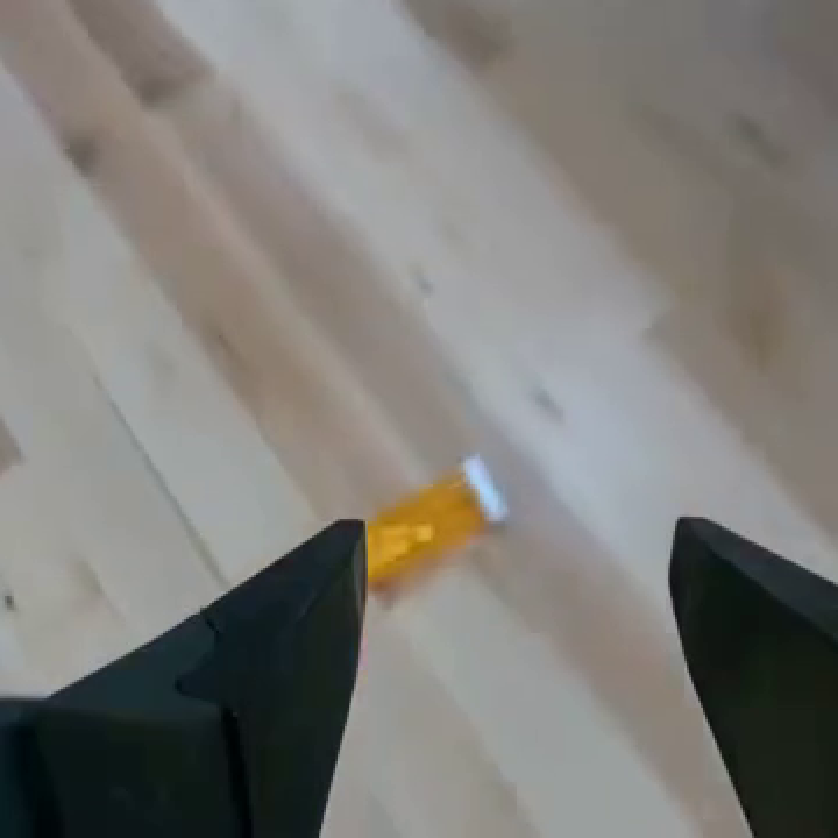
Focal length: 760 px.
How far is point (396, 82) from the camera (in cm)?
36.2
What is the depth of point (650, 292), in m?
0.325
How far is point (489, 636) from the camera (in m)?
0.290
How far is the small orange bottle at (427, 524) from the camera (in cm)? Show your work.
Physical size ~ 2.6 cm
Endpoints: (410, 497), (445, 552)
Size in pixels = sqrt((445 - 410)**2 + (552 - 497)**2) = 65 px
Distance from the camera = focal length * physical size / size in pixels = 760 * 2.6 / 65 = 30.4 cm
